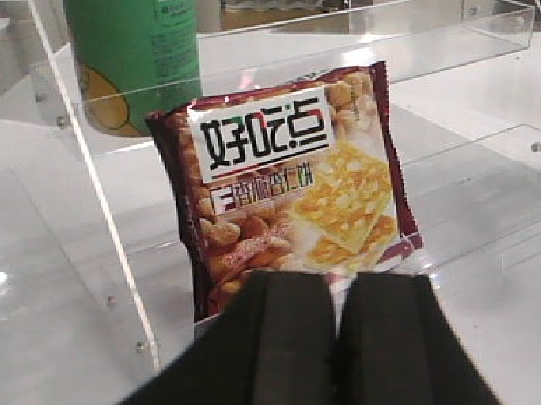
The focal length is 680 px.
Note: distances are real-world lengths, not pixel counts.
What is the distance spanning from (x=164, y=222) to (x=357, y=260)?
0.16 meters

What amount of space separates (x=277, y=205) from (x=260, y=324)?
263 millimetres

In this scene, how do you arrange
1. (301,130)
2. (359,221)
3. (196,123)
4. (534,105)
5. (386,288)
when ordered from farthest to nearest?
(534,105) → (359,221) → (301,130) → (196,123) → (386,288)

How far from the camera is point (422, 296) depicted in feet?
0.35

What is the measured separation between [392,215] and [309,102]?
0.289ft

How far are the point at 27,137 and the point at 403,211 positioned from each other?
37.9 centimetres

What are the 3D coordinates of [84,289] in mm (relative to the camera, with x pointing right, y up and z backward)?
(-111, -52, -432)

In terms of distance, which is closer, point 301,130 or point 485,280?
point 301,130

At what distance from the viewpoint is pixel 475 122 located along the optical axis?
2.052 ft

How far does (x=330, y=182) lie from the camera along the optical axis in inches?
14.85

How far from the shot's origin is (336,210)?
382 mm

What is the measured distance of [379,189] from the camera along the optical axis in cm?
39.5

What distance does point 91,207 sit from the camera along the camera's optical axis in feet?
1.70

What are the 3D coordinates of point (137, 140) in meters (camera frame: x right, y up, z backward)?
(-0.071, 0.034, -0.376)

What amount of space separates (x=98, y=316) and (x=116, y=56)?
0.15 m

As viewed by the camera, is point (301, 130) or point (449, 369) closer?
point (449, 369)

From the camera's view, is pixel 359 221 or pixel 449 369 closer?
pixel 449 369

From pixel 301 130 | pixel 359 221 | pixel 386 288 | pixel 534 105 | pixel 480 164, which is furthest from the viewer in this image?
pixel 534 105

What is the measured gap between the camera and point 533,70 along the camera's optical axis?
0.74 metres

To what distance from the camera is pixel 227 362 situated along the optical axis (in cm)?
9.0

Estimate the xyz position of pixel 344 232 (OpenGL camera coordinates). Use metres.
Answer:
(0.042, -0.017, -0.387)

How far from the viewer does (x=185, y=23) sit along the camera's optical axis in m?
0.36

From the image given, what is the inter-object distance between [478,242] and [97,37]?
268mm
